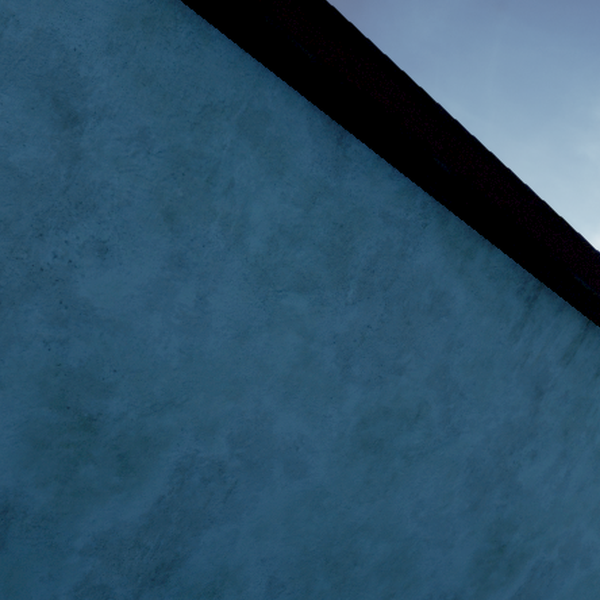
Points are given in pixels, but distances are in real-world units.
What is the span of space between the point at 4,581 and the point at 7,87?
1781mm

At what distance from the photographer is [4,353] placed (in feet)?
5.04

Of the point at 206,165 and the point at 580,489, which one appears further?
the point at 580,489

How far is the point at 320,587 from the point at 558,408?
169 centimetres

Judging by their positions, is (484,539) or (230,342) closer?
(230,342)

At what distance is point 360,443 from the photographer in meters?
2.04

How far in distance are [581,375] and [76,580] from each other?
2.78m

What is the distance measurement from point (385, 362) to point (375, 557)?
44.6 inches

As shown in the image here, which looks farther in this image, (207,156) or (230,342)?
(230,342)

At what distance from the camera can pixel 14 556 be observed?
5.42 feet

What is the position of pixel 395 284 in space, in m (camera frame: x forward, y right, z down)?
(1.94, 0.43, -0.06)

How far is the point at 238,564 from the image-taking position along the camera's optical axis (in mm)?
1955

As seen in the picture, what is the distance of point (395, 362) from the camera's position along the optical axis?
201 cm

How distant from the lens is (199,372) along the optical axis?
5.72 feet

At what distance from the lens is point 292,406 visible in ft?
6.21

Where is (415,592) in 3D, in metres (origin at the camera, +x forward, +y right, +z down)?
(2.35, 0.69, 1.74)

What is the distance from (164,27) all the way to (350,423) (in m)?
1.67

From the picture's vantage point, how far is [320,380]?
191cm

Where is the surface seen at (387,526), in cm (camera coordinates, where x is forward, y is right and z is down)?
(219, 47, 123)

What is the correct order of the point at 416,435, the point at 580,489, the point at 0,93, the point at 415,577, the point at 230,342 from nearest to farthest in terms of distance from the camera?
the point at 0,93 < the point at 230,342 < the point at 416,435 < the point at 415,577 < the point at 580,489

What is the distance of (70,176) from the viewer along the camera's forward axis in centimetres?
151

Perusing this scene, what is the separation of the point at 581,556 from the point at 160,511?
2.93 metres

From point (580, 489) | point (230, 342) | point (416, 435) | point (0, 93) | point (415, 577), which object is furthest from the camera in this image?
point (580, 489)
